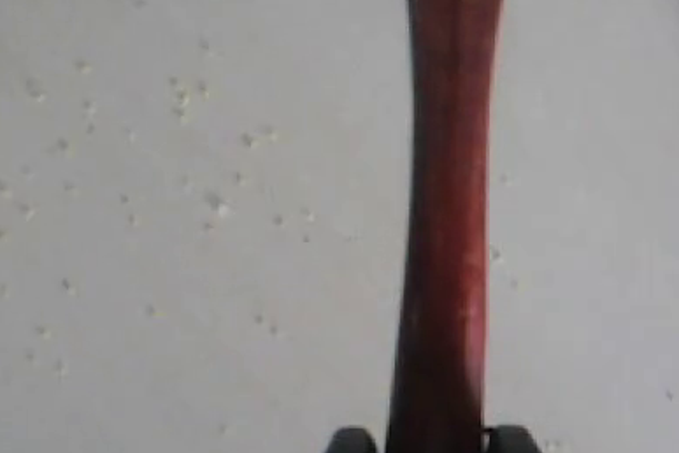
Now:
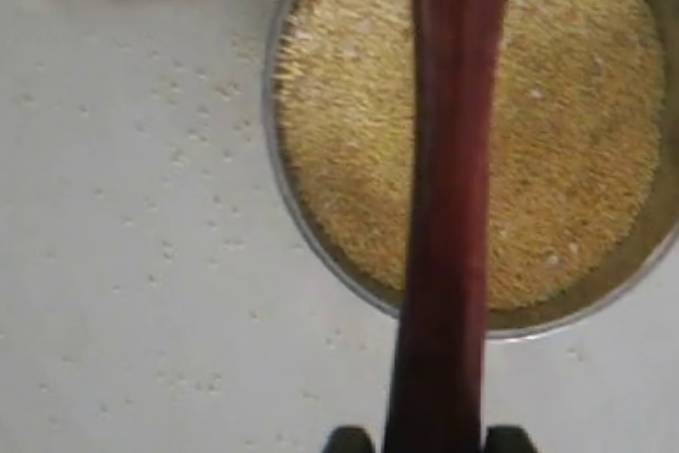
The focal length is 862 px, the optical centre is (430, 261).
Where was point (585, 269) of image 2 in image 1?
out of view
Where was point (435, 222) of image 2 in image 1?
moved
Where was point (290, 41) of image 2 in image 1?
out of view
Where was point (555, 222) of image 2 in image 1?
out of view
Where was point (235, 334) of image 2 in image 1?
out of view
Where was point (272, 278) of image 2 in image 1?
out of view
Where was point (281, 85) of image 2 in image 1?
out of view
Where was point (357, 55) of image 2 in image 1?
out of view
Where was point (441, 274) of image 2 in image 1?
moved
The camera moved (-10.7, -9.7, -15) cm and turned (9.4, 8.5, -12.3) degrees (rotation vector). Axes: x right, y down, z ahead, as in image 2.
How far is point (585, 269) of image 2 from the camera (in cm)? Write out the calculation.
In image 1: out of view, so can't triangulate
Depth ≈ 28.5 cm
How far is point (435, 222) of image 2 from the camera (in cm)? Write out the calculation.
In image 1: it moved, so can't triangulate
Depth ≈ 10.6 cm
